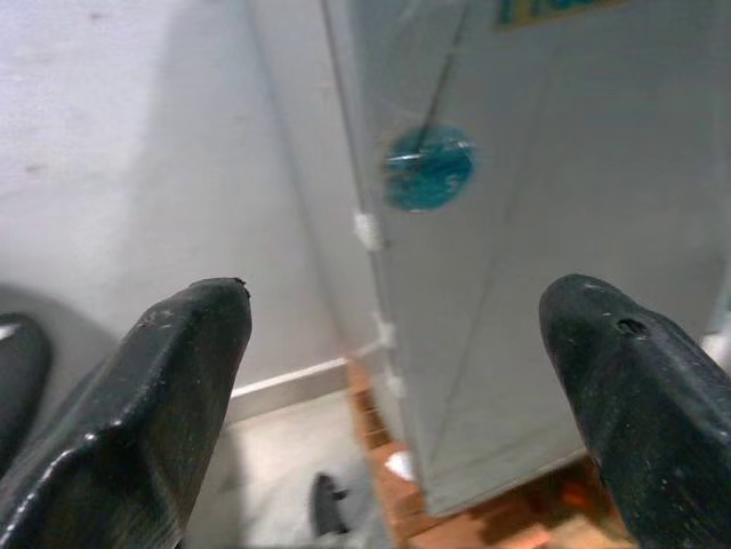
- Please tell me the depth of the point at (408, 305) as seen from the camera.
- 408 mm
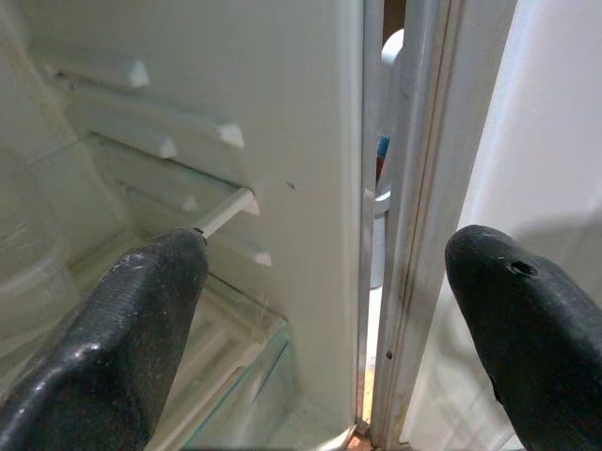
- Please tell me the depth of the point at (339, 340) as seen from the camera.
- 383 mm
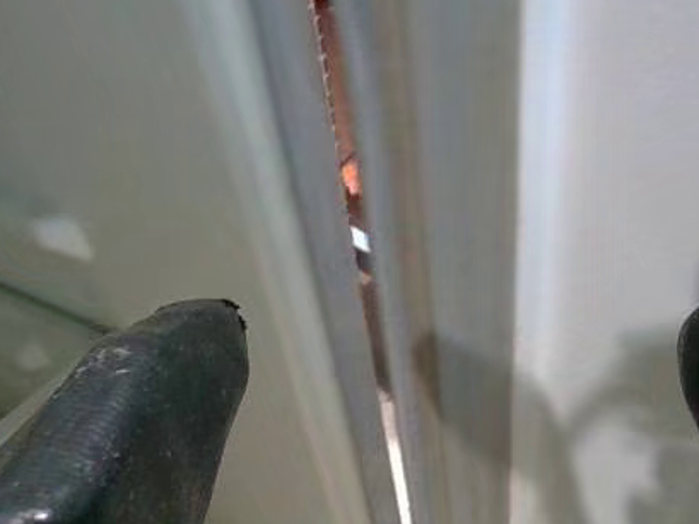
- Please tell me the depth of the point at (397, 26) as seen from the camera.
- 130 mm
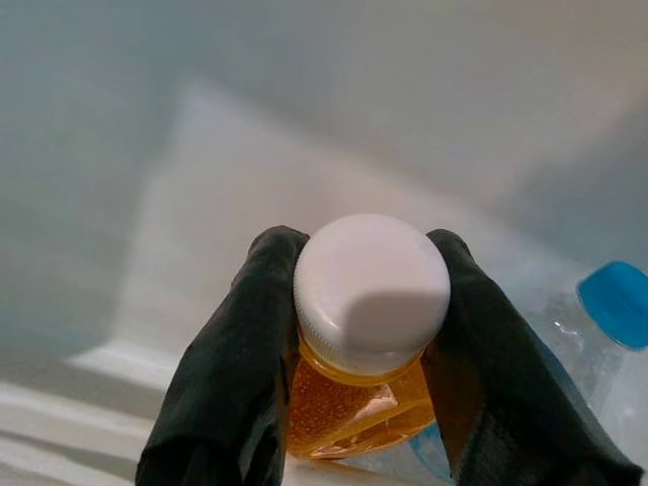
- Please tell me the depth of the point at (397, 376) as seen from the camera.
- 79 mm
